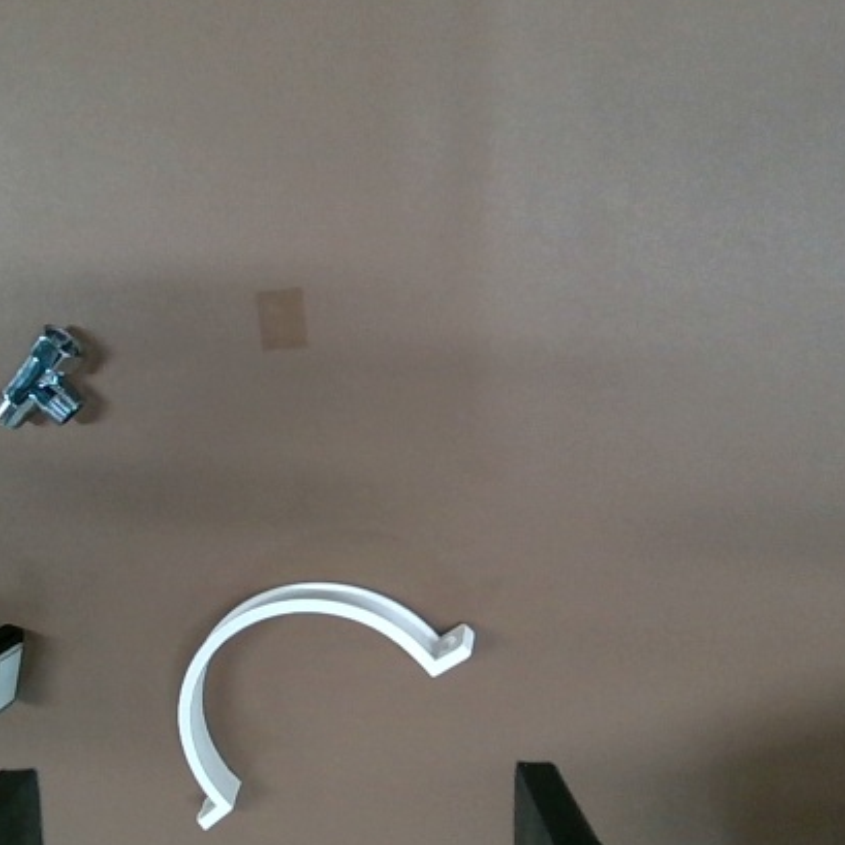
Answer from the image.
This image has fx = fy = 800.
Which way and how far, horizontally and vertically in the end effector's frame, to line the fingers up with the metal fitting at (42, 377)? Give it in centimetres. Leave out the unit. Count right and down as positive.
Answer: -14.1, -9.2
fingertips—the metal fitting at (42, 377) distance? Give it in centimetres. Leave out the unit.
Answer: 30.9
